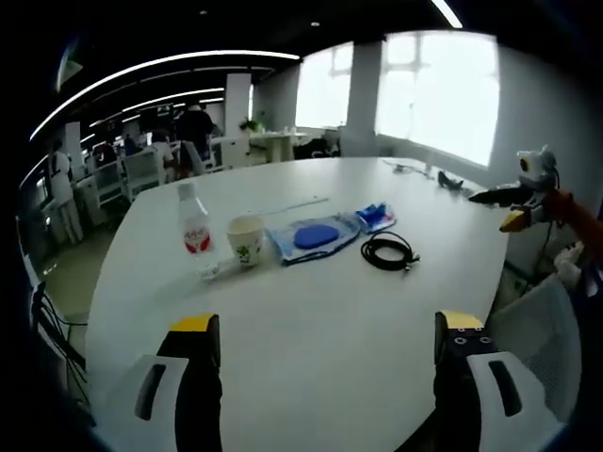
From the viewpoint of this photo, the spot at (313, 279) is 34.5cm away.
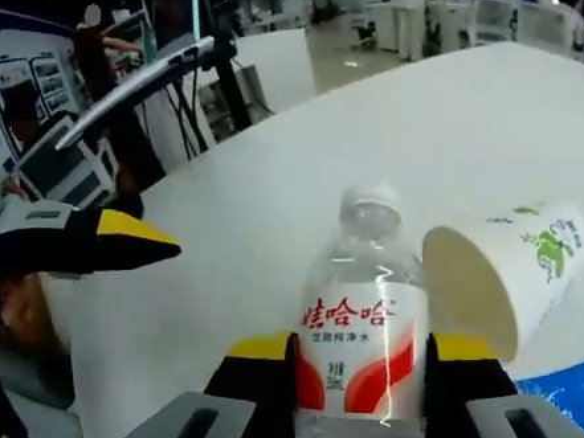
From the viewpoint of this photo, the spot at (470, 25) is 180.7cm away.
